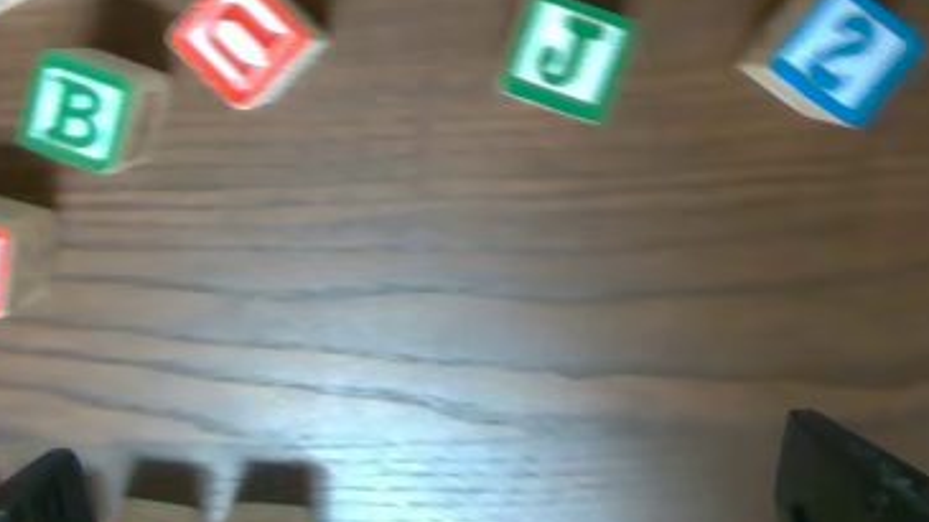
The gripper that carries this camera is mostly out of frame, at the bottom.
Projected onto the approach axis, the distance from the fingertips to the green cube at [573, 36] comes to 15.3 centimeters.
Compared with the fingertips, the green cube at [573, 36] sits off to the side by 4.4 centimeters to the right.
